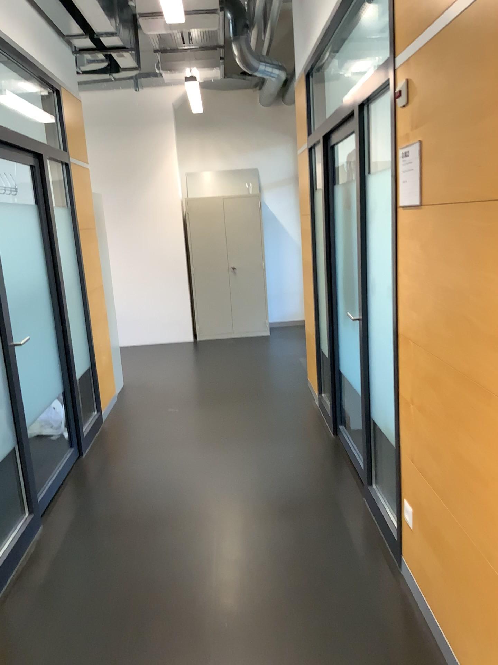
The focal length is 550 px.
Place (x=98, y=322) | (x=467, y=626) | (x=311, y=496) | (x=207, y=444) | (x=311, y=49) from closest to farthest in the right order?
(x=467, y=626)
(x=311, y=496)
(x=207, y=444)
(x=311, y=49)
(x=98, y=322)

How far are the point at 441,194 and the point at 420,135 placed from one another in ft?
0.85

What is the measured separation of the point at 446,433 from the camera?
180cm

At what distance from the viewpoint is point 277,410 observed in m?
4.57

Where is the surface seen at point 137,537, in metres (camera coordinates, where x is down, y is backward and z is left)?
(1.08, -2.82, 0.56)

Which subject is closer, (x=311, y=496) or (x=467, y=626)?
(x=467, y=626)

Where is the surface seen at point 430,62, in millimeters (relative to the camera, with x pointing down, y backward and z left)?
(-815, -1718, -567)

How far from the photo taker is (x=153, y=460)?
147 inches

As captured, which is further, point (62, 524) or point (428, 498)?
point (62, 524)

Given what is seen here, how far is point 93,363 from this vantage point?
4457 mm

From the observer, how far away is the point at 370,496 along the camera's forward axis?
2.97 meters

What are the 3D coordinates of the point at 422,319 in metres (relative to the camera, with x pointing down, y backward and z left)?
(-0.02, -1.95, -0.62)

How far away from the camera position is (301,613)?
7.28 ft

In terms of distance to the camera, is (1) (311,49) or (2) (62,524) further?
(1) (311,49)

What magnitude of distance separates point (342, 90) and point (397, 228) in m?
2.69

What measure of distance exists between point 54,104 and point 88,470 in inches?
105

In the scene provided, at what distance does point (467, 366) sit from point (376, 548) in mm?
1352

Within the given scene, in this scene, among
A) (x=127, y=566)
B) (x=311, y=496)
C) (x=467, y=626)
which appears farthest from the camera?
(x=311, y=496)

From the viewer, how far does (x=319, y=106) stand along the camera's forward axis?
457 centimetres

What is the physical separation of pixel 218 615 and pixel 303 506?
35.7 inches

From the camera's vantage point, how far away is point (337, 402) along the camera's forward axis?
3.91 meters

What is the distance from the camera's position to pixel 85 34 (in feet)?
13.6

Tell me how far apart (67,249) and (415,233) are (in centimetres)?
257
